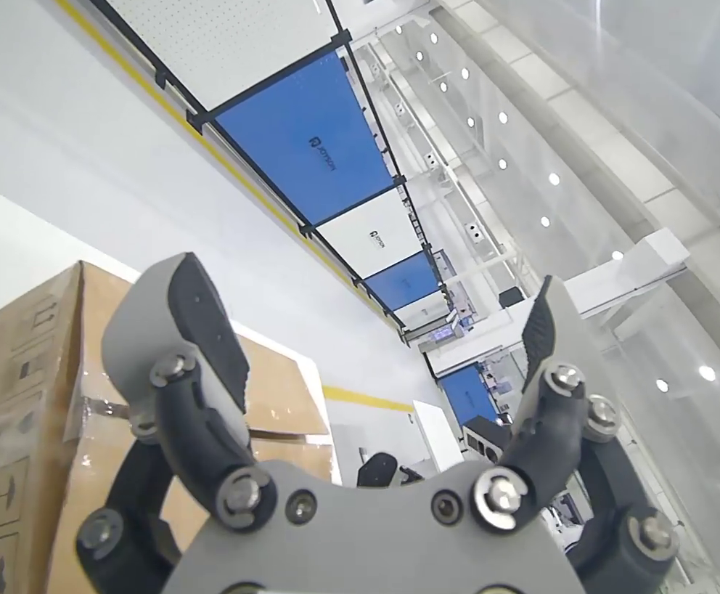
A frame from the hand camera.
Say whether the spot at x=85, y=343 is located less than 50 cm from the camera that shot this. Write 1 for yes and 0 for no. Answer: 1
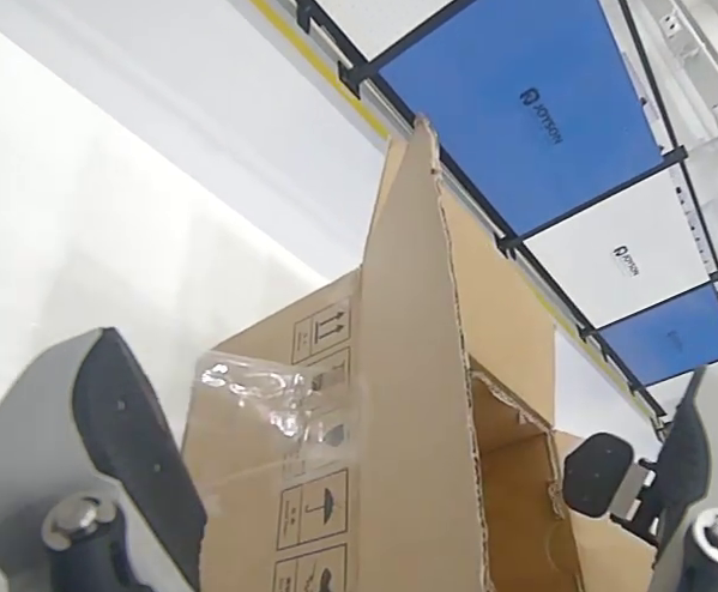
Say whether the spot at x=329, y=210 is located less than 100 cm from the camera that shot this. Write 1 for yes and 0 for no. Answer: 0
